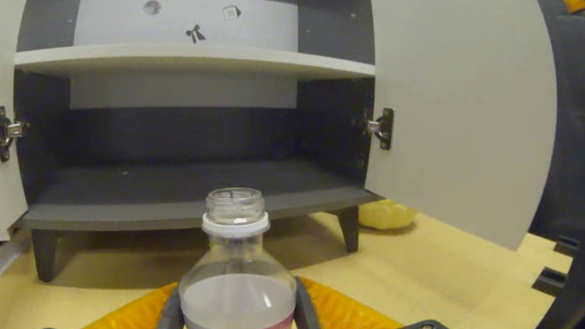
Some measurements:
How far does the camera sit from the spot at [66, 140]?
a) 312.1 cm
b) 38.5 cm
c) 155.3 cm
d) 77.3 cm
b

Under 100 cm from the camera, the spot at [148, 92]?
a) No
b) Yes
b

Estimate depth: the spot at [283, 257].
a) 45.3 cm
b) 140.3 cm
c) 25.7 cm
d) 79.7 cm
a

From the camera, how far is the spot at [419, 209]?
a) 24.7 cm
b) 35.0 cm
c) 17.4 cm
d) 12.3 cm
b

